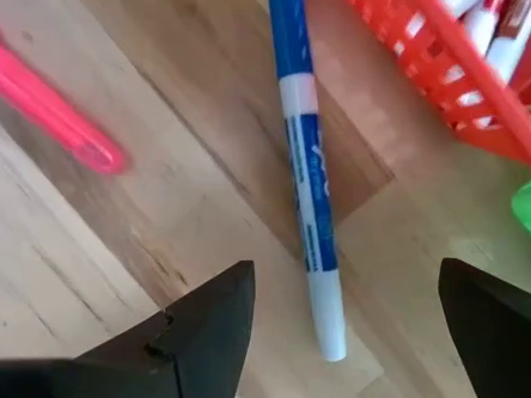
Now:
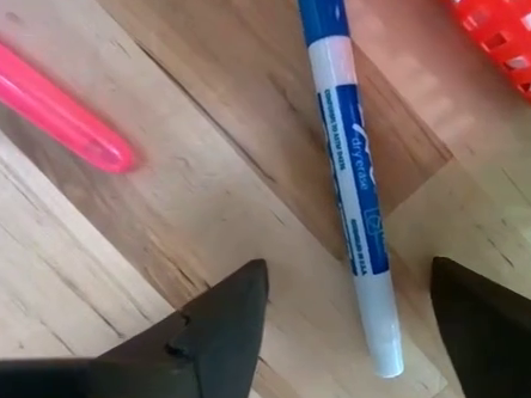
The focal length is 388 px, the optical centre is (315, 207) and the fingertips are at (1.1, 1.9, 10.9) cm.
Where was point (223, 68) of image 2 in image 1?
[207, 93]
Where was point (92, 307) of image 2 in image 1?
[74, 292]
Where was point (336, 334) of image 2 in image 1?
[291, 323]
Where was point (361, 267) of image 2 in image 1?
[313, 264]
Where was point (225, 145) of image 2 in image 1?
[205, 156]
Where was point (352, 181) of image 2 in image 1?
[309, 192]
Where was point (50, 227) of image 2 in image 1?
[43, 218]
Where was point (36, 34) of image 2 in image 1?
[46, 51]
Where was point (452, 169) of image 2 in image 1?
[395, 187]
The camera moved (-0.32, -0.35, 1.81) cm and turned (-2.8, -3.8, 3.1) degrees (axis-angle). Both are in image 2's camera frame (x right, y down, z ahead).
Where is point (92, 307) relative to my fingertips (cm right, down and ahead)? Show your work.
In image 1: (74, 292)
Lens distortion: small
Without the rotation = (74, 292) rotated by (2.8, 3.8, -3.1) degrees = (115, 281)
Parallax in y = 281 - 307 = -26 px
Pixels from centre = 281 - 207 = 74 px
Depth = (focal length × move down - pixels from centre × move ahead) / parallax = (388 × (-0.35) - 74 × 1.81) / (-26) = (-135.8 - 133.94) / (-26) = -269.74 / (-26) = 10.4 cm
Right of the camera = (x - centre x) × depth / focal length = (92 - 315) × 10.4 / 388 = -6.0 cm
Down from the camera = (y - centre y) × depth / focal length = (307 - 207) × 10.4 / 388 = 2.7 cm
From the fingertips = (right, down, depth) - fingertips = (-6.0, 2.7, 10.4) - (1.1, 1.9, 10.9) = (-7.1, 0.8, -0.5) cm
Would closing now pinch that exact spot? no
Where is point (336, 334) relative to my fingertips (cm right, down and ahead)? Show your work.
In image 1: (291, 323)
Lens distortion: small
Without the rotation = (291, 323) rotated by (2.8, 3.8, -3.1) degrees = (323, 303)
Parallax in y = 303 - 334 = -31 px
Pixels from centre = 303 - 207 = 96 px
Depth = (focal length × move down - pixels from centre × move ahead) / parallax = (388 × (-0.35) - 96 × 1.81) / (-31) = (-135.8 - 173.76) / (-31) = -309.56 / (-31) = 10.0 cm
Right of the camera = (x - centre x) × depth / focal length = (336 - 315) × 10.0 / 388 = 0.5 cm
Down from the camera = (y - centre y) × depth / focal length = (334 - 207) × 10.0 / 388 = 3.3 cm
From the fingertips = (right, down, depth) - fingertips = (0.5, 3.3, 10.0) - (1.1, 1.9, 10.9) = (-0.6, 1.4, -0.9) cm
Would closing now pinch that exact spot? maybe
